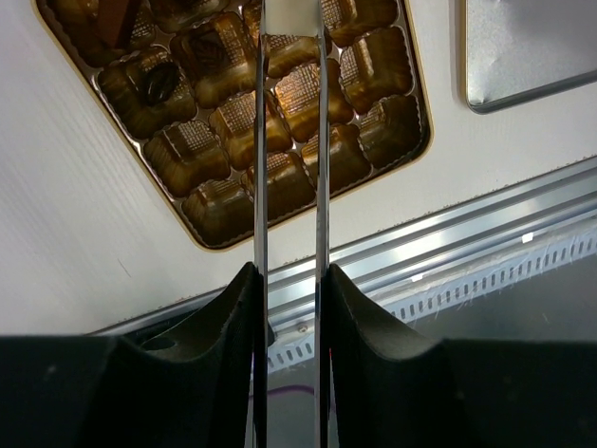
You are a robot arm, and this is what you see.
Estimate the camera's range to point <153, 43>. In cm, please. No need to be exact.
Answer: 23 centimeters.
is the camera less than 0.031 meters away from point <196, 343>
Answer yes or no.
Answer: No.
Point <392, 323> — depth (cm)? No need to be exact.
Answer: 9 centimeters.
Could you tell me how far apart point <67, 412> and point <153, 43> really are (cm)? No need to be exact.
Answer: 25 centimeters.
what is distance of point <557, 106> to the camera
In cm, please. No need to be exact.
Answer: 33 centimeters.
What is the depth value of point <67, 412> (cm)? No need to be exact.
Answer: 3 centimeters.
